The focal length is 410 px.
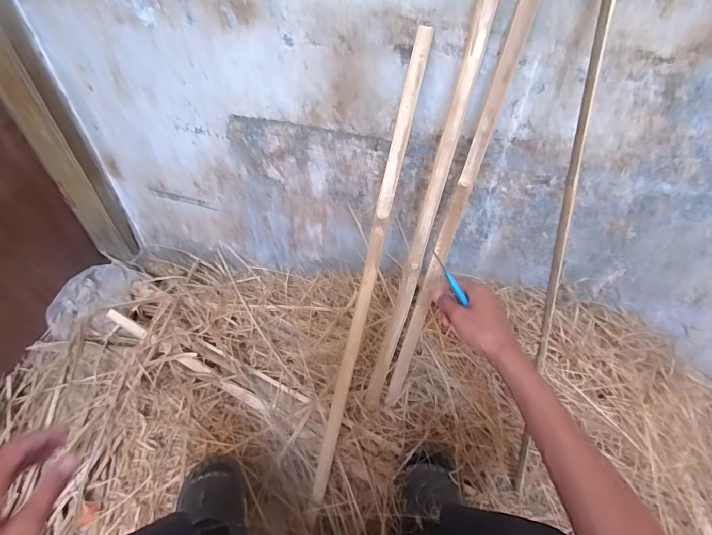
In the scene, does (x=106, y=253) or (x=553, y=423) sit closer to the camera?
(x=553, y=423)

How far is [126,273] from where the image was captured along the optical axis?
1.18m

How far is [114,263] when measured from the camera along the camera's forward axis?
46.34 inches

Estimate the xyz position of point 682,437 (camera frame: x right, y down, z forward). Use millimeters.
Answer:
(616, 320, 772)

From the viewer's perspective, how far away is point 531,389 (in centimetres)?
45.7

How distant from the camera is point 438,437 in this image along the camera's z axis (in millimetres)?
837

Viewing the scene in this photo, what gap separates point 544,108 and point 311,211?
0.52m

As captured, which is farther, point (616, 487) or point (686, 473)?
point (686, 473)

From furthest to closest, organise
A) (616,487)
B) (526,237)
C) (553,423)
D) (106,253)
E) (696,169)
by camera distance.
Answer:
(106,253), (526,237), (696,169), (553,423), (616,487)

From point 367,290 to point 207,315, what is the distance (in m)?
0.53

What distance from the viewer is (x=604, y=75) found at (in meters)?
0.59

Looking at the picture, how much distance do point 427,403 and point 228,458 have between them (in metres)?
0.43

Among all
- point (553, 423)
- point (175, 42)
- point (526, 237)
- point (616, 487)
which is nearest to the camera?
point (616, 487)

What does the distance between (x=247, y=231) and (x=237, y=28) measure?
495 mm

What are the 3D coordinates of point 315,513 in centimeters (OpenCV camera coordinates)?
(-7.8, 47.3, 79.0)

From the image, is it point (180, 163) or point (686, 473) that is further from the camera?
point (180, 163)

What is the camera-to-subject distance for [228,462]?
0.84 m

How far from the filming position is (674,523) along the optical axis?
0.71m

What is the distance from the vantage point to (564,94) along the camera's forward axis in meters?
0.63

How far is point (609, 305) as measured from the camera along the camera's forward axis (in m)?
0.91

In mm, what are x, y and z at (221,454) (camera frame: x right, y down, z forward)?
(-289, 400, 877)

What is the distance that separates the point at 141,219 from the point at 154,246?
98 mm

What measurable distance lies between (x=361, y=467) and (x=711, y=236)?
30.69 inches
